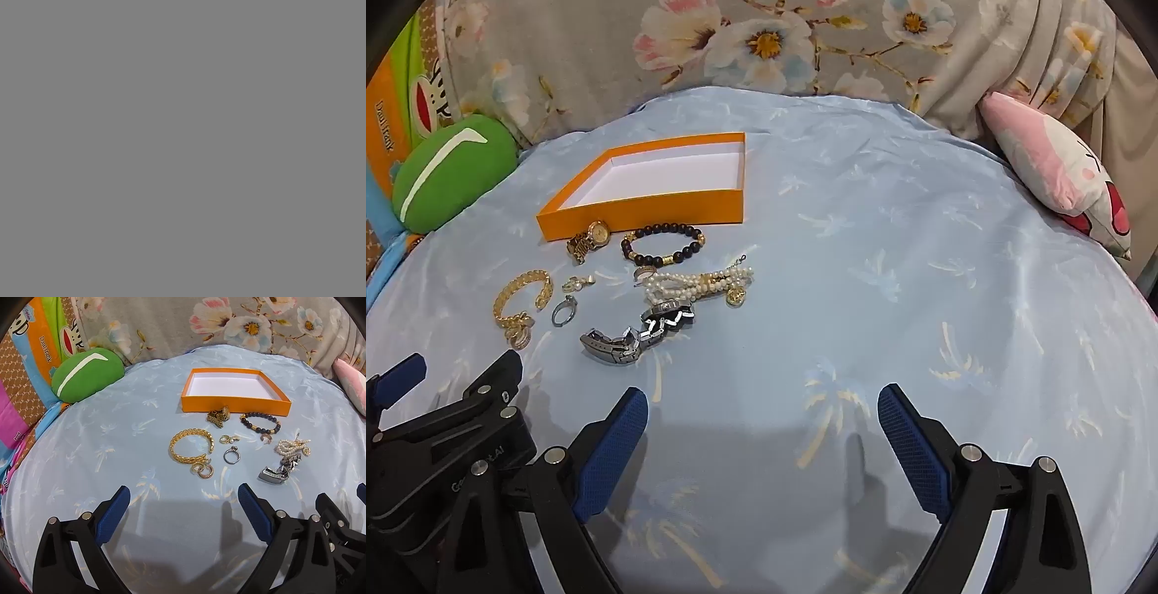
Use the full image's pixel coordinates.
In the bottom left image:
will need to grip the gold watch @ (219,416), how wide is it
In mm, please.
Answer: 29
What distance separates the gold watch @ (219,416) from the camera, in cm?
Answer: 22.0
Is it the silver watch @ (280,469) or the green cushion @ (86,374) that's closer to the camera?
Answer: silver watch
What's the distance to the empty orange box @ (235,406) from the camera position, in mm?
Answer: 226
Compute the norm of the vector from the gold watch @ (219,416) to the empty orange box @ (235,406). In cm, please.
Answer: 4.0
